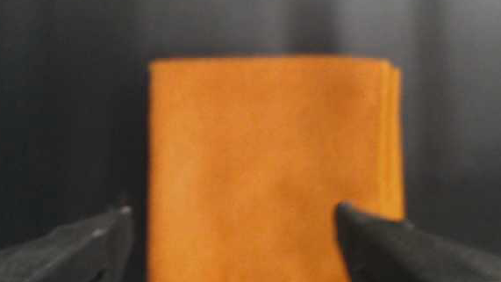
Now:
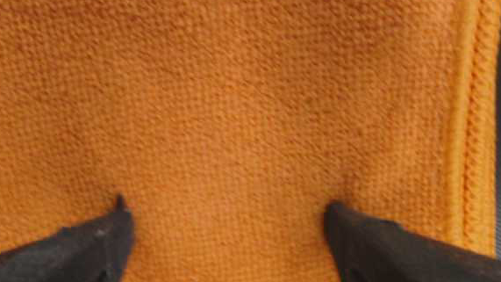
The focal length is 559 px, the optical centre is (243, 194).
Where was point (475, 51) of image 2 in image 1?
[394, 113]
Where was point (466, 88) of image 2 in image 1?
[390, 127]
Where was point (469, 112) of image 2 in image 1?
[392, 137]
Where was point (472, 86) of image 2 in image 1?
[392, 127]
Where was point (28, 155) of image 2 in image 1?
[212, 139]
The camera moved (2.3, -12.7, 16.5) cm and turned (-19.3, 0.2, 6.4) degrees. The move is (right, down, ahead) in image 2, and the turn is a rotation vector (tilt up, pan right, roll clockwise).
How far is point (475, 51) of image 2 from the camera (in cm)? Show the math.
Same point in image 1: (394, 113)
Lens distortion: small
With the camera's turn undone = (394, 113) rotated by (19.3, -0.2, -6.4) degrees = (388, -116)
Disparity in y = -116 - 51 = -167 px
Pixels from centre = -116 - 194 = -310 px
Depth = (focal length * move down - pixels from centre * move ahead) / disparity = (559 * (-12.7) - (-310) * 16.5) / (-167) = (-7099.3 - (-5115)) / (-167) = -1984.3 / (-167) = 11.9 cm
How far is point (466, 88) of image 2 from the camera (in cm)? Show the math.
Same point in image 1: (390, 127)
Lens distortion: small
With the camera's turn undone = (390, 127) rotated by (19.3, -0.2, -6.4) degrees = (383, -98)
Disparity in y = -98 - 88 = -186 px
Pixels from centre = -98 - 194 = -292 px
Depth = (focal length * move down - pixels from centre * move ahead) / disparity = (559 * (-12.7) - (-292) * 16.5) / (-186) = (-7099.3 - (-4818)) / (-186) = -2281.3 / (-186) = 12.3 cm
